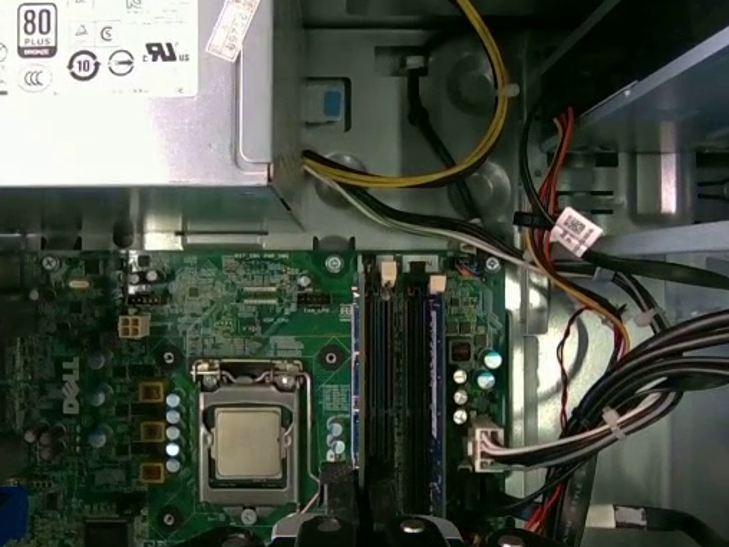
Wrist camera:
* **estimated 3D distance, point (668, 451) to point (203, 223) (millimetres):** 245
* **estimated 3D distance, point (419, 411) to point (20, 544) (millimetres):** 195
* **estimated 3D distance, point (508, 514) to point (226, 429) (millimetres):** 124
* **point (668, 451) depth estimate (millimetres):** 287
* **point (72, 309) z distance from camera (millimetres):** 255
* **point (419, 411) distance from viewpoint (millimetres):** 257
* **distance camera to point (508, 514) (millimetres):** 232
